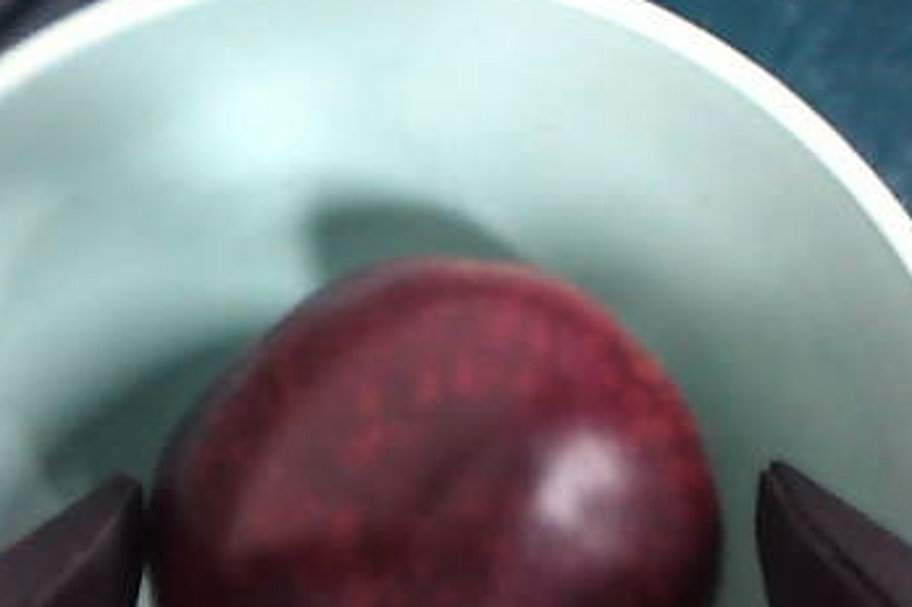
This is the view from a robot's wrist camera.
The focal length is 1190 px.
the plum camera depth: 3.8 in
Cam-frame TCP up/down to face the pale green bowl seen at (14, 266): up
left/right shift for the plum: left: 0.1 in
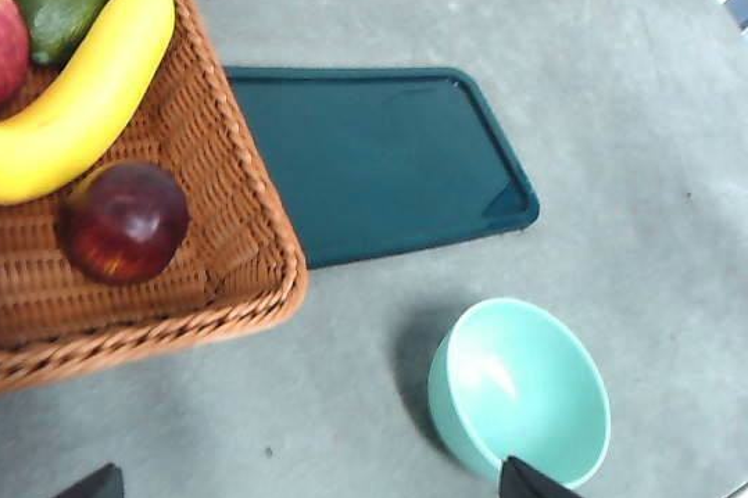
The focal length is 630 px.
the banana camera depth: 12.9 in
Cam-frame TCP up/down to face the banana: up
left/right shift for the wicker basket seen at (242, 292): left: 1.6 in
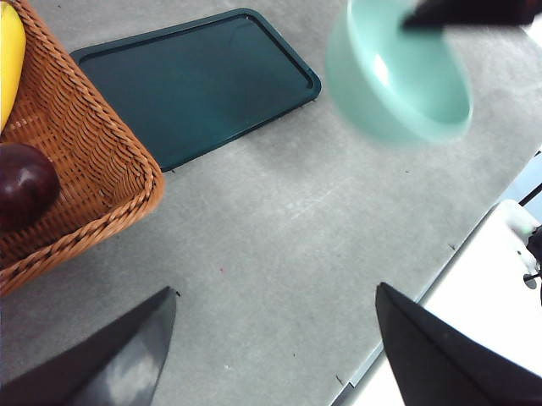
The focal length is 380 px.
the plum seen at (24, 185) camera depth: 10.4 in
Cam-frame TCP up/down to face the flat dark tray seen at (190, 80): up
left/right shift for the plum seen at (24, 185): left: 6.8 in
